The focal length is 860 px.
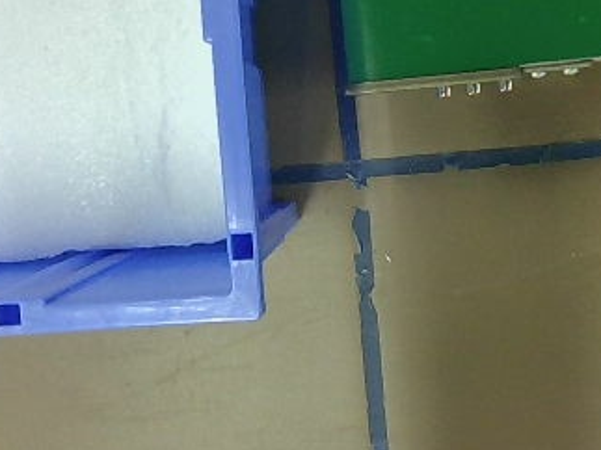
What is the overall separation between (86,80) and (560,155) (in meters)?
0.252

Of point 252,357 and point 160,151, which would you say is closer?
point 160,151

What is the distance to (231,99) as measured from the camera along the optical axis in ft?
1.105

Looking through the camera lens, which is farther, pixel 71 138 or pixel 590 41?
pixel 71 138

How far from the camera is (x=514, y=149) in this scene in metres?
0.461

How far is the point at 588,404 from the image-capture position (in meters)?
0.472

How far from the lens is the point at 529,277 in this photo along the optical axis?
468 millimetres

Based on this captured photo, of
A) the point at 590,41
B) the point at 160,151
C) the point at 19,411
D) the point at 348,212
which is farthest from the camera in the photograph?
the point at 19,411

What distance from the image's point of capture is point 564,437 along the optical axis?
0.475 m

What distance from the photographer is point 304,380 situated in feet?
1.597

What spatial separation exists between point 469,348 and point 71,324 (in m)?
0.225

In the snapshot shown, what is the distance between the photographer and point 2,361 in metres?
0.503

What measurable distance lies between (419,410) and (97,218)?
20.3 cm

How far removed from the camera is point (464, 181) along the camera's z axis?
1.528 feet

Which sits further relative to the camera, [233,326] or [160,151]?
[233,326]

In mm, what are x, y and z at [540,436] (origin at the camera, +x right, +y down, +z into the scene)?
(134, 118, 477)

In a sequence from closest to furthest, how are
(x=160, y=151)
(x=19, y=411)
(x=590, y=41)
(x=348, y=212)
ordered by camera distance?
1. (x=590, y=41)
2. (x=160, y=151)
3. (x=348, y=212)
4. (x=19, y=411)

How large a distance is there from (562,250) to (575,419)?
95 millimetres

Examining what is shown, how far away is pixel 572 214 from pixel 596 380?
9.3cm

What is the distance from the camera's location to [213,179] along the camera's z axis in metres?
0.444

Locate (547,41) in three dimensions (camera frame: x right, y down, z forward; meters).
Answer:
(0.113, -0.084, 0.384)

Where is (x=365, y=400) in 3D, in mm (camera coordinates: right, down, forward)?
(37, 98, 484)

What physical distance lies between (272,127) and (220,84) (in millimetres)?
137
